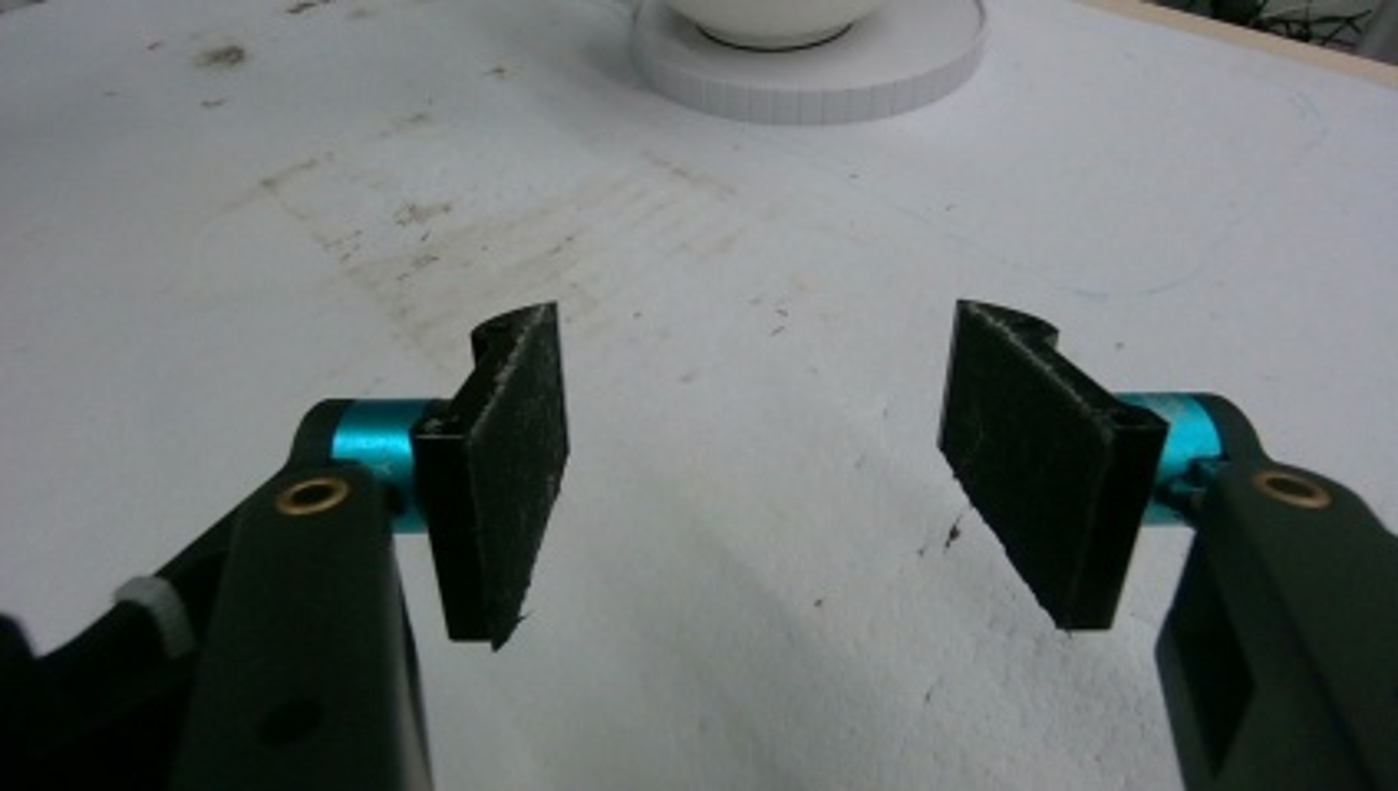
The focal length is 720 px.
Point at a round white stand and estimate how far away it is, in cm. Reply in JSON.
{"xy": [806, 57], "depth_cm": 30.5}
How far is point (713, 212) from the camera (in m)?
0.259
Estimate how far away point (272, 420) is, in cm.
20.6
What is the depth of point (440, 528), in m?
0.076
